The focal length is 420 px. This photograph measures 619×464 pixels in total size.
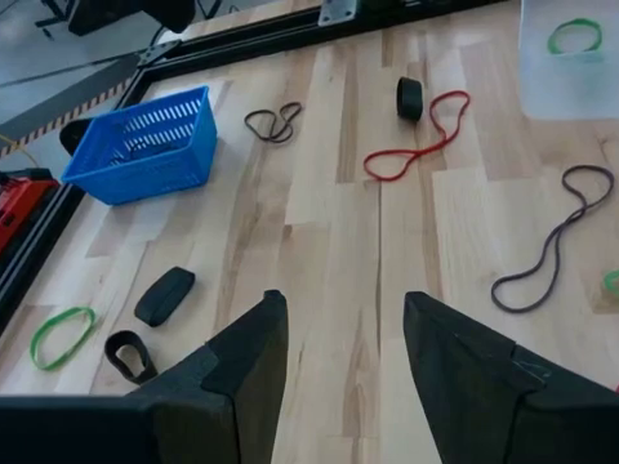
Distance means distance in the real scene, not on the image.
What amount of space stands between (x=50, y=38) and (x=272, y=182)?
4.529 m

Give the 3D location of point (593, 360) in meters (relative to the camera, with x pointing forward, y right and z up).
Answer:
(0.239, 0.165, -0.074)

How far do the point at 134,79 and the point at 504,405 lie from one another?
0.690 metres

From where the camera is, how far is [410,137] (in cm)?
40.2

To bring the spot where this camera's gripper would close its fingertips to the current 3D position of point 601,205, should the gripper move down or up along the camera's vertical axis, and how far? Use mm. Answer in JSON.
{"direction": "up", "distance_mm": 39}

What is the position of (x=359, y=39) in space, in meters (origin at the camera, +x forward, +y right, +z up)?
(0.548, 0.065, 0.252)

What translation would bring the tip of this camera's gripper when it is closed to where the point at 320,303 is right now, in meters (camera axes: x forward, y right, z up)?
(0.207, -0.002, -0.034)

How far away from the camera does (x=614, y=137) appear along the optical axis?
333mm

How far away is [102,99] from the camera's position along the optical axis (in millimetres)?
2741

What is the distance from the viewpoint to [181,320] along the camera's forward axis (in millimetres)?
343

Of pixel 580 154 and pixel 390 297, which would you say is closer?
pixel 390 297

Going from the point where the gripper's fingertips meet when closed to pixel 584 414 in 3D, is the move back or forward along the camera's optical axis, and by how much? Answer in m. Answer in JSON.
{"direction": "back", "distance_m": 0.064}

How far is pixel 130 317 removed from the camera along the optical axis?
1.184ft

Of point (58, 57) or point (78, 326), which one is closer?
point (78, 326)

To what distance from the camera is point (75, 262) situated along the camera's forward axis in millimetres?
429

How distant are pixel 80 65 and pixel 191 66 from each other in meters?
3.239

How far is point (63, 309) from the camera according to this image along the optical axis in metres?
0.390

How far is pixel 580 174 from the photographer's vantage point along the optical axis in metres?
0.320

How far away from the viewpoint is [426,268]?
30.9 centimetres

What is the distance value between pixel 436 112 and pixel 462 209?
129 mm

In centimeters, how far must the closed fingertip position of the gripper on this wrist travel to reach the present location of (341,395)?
18.0

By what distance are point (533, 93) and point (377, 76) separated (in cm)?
18.2

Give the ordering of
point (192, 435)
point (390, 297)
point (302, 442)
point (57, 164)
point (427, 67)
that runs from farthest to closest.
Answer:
point (57, 164) > point (427, 67) > point (390, 297) > point (302, 442) > point (192, 435)

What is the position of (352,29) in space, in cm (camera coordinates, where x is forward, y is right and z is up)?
(55.6, 5.7, 27.0)

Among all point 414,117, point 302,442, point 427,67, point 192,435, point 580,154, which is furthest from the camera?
point 427,67

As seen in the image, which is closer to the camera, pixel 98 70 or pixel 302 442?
pixel 302 442

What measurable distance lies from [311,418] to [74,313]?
0.252 m
